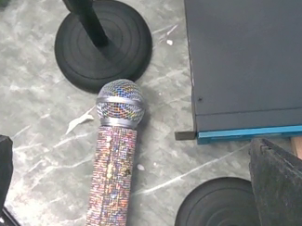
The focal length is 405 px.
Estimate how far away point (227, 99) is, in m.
0.37
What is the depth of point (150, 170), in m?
0.42
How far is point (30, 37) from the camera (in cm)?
47.7
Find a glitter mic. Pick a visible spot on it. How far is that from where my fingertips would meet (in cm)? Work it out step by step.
Where the fingertips would meet: pixel (128, 145), depth ≈ 14.9 cm
Glitter mic: pixel (107, 189), depth ≈ 38.4 cm
Forward = object depth − fingertip depth = 38.4 − 14.9 = 23.5 cm
Right of the fingertips ≈ -2.9 cm
Down from the fingertips ≈ 7.2 cm
Straight-line distance = √(forward² + right² + down²) = √(23.5² + (-2.9)² + 7.2²) = 24.7 cm
